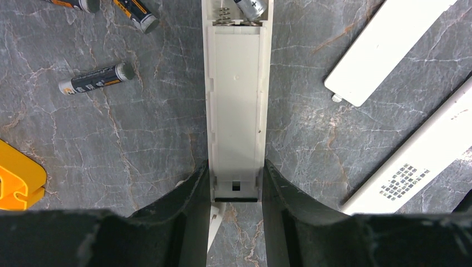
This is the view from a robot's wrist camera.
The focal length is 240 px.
How much left-right adjustment before the fingers are lined up with the yellow-orange block? [inches] Just about 5.6 in to the left.
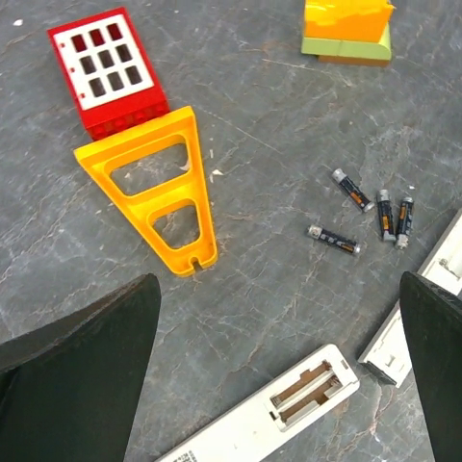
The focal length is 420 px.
How much left-right adjustment before the fingers are lined up with the yellow-orange block near (x=167, y=130)? [inches] Just about 3.5 in to the left.
